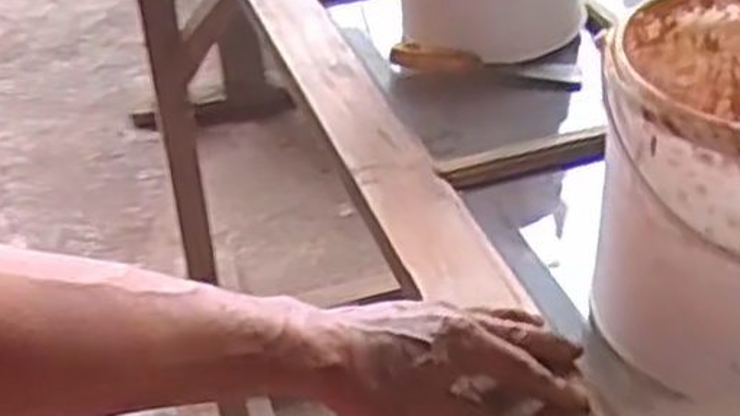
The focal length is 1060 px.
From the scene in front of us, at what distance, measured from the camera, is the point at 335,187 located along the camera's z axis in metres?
2.08

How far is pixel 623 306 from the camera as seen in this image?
2.157 feet

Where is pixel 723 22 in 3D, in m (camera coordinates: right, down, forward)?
(0.224, -0.119, 0.681)

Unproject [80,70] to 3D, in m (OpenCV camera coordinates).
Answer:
(-0.672, -0.319, 2.405)

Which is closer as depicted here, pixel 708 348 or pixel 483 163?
pixel 708 348

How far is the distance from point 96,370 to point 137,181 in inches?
74.38

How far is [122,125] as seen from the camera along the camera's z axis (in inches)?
91.74

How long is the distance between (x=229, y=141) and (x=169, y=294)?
1.68m

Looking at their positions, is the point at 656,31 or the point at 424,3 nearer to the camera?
the point at 656,31

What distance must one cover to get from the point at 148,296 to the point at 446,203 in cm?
35.0

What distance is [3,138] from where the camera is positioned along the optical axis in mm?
2386

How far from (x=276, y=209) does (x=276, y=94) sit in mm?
489

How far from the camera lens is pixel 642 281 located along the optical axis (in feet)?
2.09

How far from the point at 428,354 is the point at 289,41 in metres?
0.47

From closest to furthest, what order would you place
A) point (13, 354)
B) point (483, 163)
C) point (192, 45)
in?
point (13, 354) < point (483, 163) < point (192, 45)

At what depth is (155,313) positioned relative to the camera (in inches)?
19.02

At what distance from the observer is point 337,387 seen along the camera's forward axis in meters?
0.56

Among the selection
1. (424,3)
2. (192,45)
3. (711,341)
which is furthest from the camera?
(192,45)

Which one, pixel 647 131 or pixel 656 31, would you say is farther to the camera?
pixel 656 31

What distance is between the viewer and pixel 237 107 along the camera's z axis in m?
2.46

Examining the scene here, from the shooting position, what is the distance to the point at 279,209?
206.6cm

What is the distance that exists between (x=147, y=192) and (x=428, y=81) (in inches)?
57.31

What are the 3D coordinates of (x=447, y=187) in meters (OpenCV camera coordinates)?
(0.057, -0.016, 0.796)
